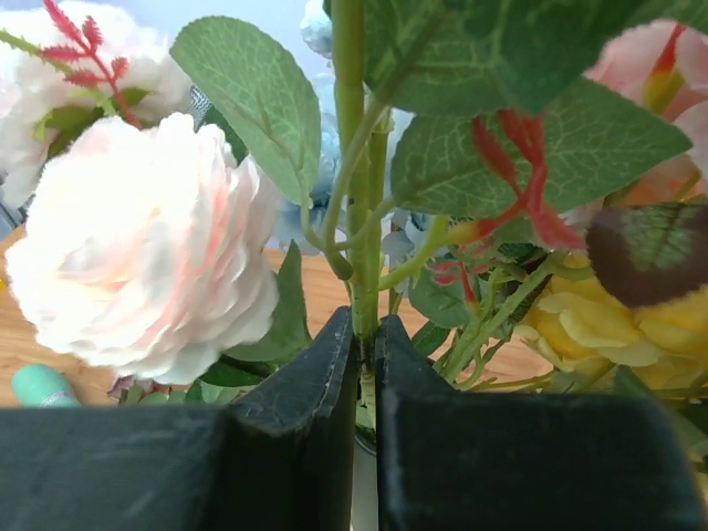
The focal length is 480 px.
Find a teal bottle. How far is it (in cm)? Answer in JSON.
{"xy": [42, 389], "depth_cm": 48.8}
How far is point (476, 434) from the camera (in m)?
0.033
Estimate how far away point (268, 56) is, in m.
0.092
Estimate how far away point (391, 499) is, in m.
0.031
